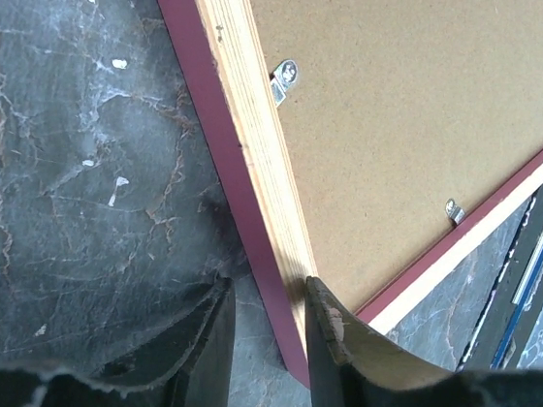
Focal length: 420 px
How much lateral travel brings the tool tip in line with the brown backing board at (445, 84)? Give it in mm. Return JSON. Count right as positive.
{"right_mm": 80}
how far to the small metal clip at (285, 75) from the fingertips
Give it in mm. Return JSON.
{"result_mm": 71}
